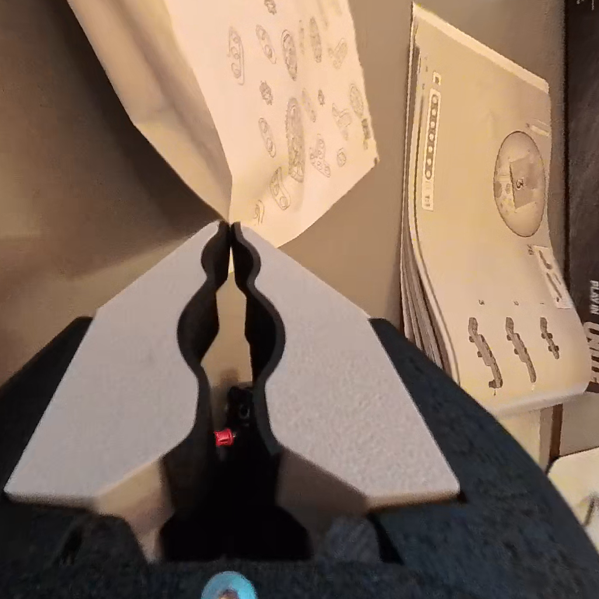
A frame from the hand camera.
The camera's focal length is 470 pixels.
[request] Compared with the surface at (x=28, y=124), is the surface at (x=359, y=314) closer to the camera?
[A] Yes
[B] No
[reply] A
[request] Compared with the surface at (x=559, y=322), is the surface at (x=367, y=589) closer to the camera?
[A] No
[B] Yes
[reply] B
[request] Compared with the surface at (x=385, y=170), is the surface at (x=44, y=413) closer to the camera?
[A] Yes
[B] No
[reply] A
[request] depth from camera for the surface at (x=368, y=37)
[A] 0.141 metres
[B] 0.283 metres
[reply] B
